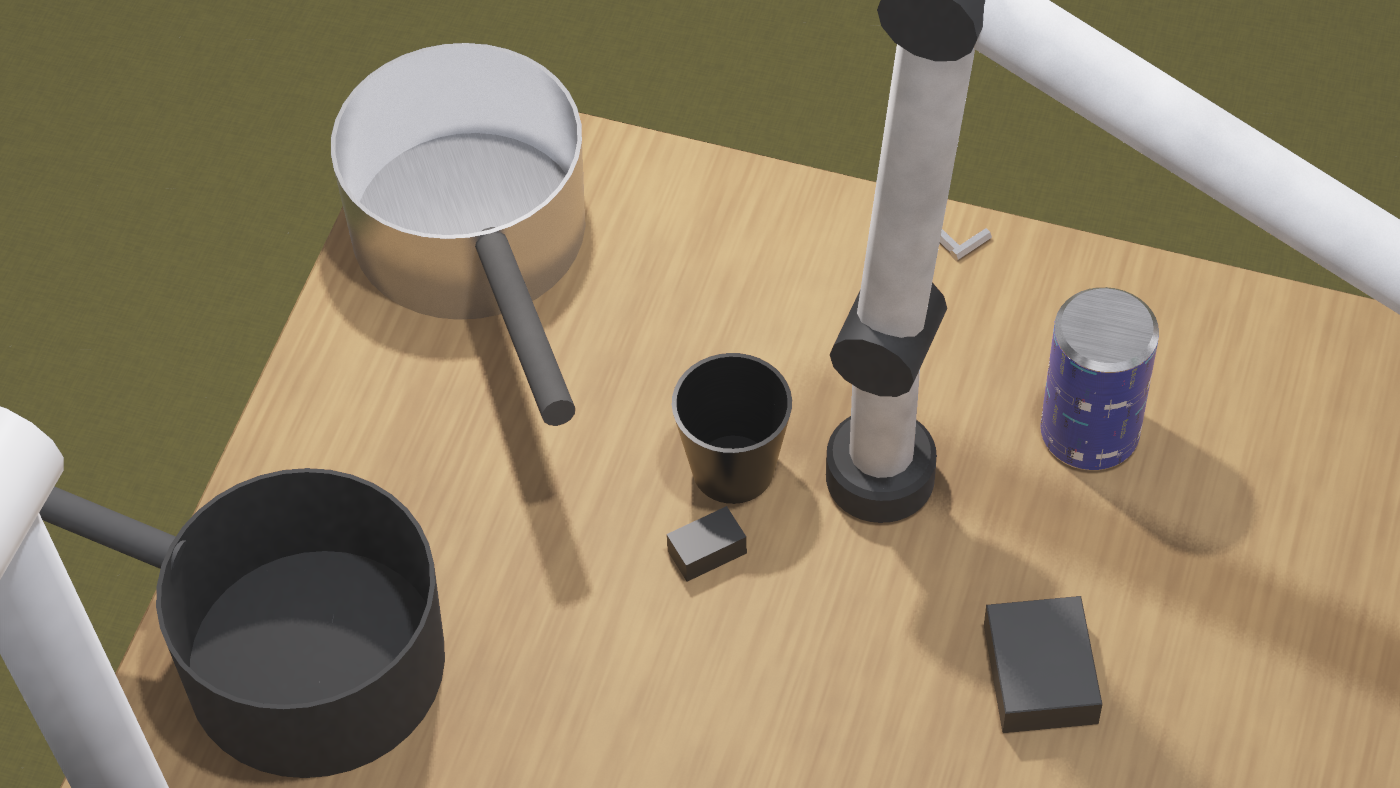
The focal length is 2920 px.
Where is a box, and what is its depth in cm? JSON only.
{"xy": [1042, 664], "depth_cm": 181.6}
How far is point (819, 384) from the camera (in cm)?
197.1
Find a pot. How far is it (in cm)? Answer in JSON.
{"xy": [291, 615], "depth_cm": 187.3}
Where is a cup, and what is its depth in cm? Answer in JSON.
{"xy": [732, 424], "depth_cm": 193.6}
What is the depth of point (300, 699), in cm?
183.9
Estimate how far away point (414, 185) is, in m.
2.069
